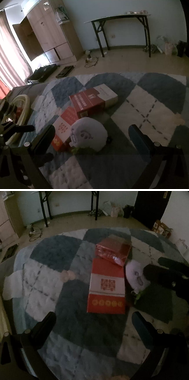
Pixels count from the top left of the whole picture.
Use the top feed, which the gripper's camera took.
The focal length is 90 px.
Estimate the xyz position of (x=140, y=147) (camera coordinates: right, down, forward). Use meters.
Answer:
(0.048, 0.054, 0.070)

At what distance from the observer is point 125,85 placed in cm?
25.2

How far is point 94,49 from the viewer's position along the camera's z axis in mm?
1930

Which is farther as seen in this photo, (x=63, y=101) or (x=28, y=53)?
(x=28, y=53)

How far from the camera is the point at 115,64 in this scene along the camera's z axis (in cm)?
130.1

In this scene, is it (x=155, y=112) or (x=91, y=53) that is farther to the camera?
(x=91, y=53)

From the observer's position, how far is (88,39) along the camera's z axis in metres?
1.775

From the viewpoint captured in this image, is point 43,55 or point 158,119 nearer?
point 158,119

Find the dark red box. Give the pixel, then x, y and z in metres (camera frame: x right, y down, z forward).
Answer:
(93, 100), at (-0.002, 0.014, 0.204)

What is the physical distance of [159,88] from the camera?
21.3cm

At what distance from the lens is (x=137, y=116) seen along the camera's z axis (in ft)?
0.590

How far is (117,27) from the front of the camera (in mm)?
1400

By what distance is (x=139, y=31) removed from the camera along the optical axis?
1.287 m

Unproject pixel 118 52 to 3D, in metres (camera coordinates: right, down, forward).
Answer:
(0.472, -0.841, 1.594)

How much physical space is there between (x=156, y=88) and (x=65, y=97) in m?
0.291

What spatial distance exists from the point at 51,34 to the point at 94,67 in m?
1.212

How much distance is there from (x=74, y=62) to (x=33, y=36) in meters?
1.398

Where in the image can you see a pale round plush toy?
(89,133)

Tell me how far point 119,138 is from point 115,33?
1.966 m

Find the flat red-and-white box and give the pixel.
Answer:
(64, 126)

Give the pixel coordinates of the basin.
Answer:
(25, 107)
